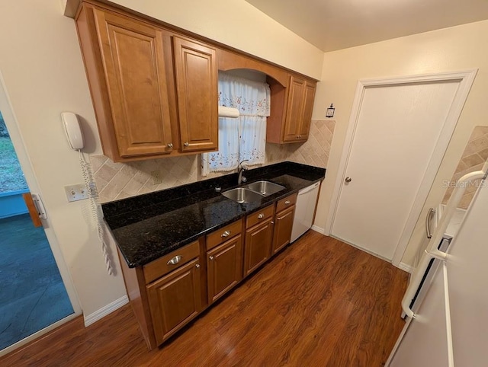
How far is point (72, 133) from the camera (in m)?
1.109
